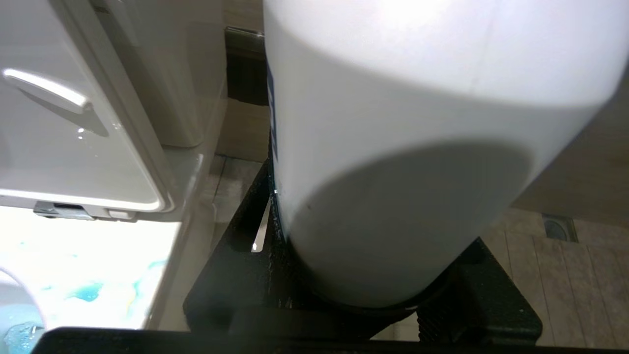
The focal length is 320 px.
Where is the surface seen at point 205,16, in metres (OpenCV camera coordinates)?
(-0.118, -0.170, 0.335)

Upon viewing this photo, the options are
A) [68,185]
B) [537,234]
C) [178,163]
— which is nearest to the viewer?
[68,185]

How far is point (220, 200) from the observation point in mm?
813

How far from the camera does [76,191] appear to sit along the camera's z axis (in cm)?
30.1

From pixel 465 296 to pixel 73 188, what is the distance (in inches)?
13.58

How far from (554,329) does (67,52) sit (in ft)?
3.34

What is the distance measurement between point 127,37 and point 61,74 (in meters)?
0.05

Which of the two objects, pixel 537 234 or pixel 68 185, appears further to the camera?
pixel 537 234

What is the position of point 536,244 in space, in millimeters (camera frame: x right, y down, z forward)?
(610, 186, 873)

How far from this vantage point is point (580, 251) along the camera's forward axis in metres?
0.88

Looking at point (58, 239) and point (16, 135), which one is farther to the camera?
point (58, 239)

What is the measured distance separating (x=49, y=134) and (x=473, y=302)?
0.957 feet

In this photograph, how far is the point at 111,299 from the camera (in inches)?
12.42

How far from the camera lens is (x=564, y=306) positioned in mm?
792

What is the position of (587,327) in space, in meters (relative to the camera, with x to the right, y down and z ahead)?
(0.666, 0.371, 0.774)

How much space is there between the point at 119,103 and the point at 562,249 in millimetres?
1087

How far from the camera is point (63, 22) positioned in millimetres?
165

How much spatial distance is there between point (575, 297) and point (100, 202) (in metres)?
1.05

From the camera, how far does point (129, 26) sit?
0.21 meters

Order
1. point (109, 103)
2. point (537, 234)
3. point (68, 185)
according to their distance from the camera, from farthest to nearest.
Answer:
point (537, 234) > point (68, 185) > point (109, 103)

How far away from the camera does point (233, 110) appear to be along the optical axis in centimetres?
71.3

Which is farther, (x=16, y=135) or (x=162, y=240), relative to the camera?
(x=162, y=240)

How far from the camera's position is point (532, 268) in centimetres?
83.3
